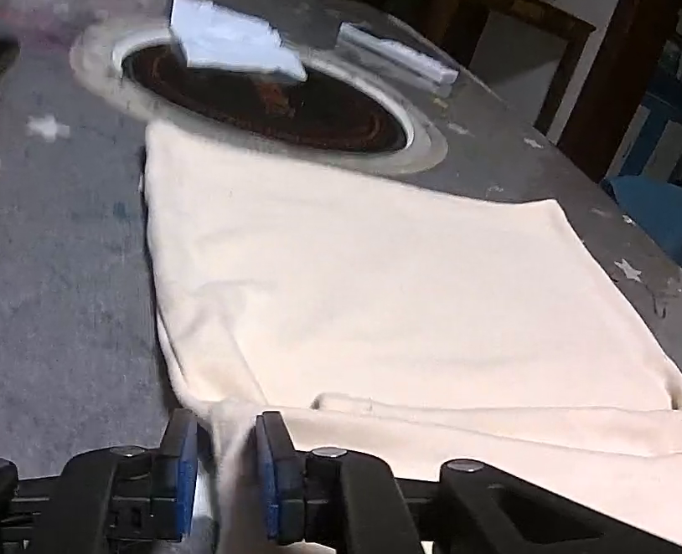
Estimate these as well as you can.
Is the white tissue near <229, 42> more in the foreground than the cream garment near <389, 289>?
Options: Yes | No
No
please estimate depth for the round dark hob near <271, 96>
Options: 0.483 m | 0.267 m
0.483 m
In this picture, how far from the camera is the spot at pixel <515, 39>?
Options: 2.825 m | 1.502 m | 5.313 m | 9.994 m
2.825 m
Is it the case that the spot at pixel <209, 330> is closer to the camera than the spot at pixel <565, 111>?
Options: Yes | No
Yes
